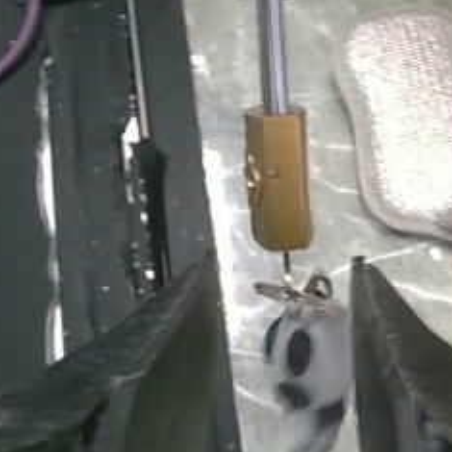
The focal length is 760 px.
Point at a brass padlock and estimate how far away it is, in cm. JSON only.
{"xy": [276, 174], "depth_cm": 14.3}
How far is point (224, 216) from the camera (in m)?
0.483
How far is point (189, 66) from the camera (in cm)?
52.1
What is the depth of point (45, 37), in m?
0.537
